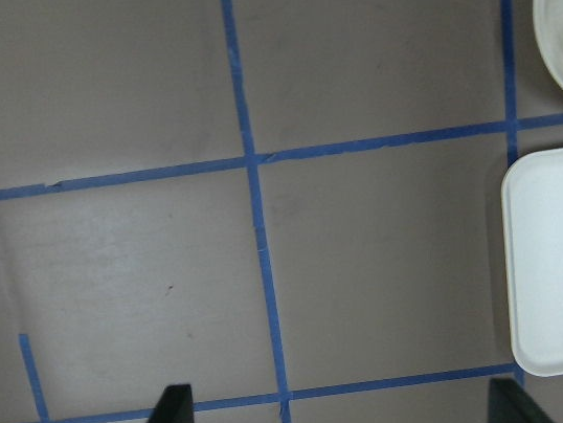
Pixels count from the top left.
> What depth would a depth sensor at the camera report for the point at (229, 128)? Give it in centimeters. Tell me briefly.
The point at (229, 128) sits about 44.1cm away.
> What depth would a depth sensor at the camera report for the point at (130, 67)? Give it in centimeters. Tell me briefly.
The point at (130, 67) sits about 43.4cm away.
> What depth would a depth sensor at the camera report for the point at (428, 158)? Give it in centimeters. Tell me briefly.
The point at (428, 158) sits about 44.0cm away.
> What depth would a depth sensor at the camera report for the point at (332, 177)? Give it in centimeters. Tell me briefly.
The point at (332, 177) sits about 44.7cm away.
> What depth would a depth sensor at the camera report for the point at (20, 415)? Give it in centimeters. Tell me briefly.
The point at (20, 415) sits about 50.7cm away.
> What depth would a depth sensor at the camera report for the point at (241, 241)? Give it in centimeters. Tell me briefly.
The point at (241, 241) sits about 46.2cm away.
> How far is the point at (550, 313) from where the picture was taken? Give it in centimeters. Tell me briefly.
Its depth is about 46.4cm.
